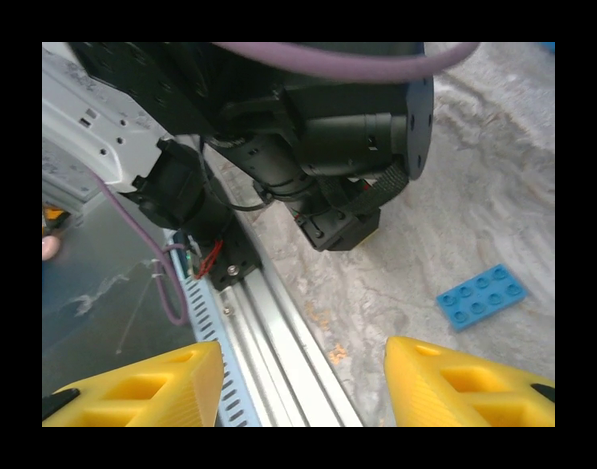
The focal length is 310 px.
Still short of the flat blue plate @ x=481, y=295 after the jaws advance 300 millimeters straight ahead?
No.
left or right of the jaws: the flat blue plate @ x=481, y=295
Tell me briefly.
Right for the flat blue plate @ x=481, y=295.
